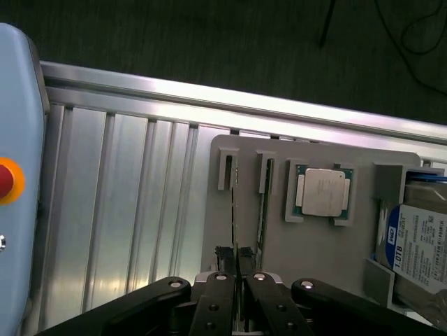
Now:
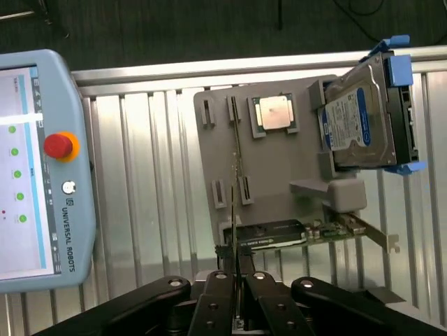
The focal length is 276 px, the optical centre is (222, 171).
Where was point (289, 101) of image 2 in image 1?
[347, 181]
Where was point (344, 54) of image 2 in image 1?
[434, 126]
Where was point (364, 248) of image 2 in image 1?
out of view
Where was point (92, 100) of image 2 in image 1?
[68, 109]
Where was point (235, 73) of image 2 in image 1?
[277, 118]
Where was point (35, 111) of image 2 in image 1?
out of view
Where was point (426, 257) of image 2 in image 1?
out of view
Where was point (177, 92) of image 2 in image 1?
[191, 126]
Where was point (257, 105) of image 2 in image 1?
[301, 176]
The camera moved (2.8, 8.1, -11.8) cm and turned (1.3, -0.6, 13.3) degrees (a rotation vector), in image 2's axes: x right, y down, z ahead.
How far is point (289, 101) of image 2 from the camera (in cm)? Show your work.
Same point in image 1: (347, 181)
Lens distortion: small
Without the rotation = (347, 181) rotated by (-1.3, 0.6, -13.3) degrees = (350, 158)
Parallax in x = 350 − 289 = 61 px
Pixels from centre = 350 − 222 = 128 px
Depth = (focal length × move right − pixels from centre × move ahead) / parallax = (276 × 2.8 − 128 × (-11.8)) / 61 = (772.8 − (-1510.4)) / 61 = 2283.2 / 61 = 37.4 cm
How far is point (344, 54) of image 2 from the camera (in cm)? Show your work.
Same point in image 1: (434, 126)
Lens distortion: small
Without the rotation = (434, 126) rotated by (-1.3, 0.6, -13.3) degrees = (422, 84)
Parallax in x = 422 − 344 = 78 px
Pixels from centre = 422 − 222 = 200 px
Depth = (focal length × move right − pixels from centre × move ahead) / parallax = (276 × 2.8 − 200 × (-11.8)) / 78 = (772.8 − (-2360)) / 78 = 3132.8 / 78 = 40.2 cm
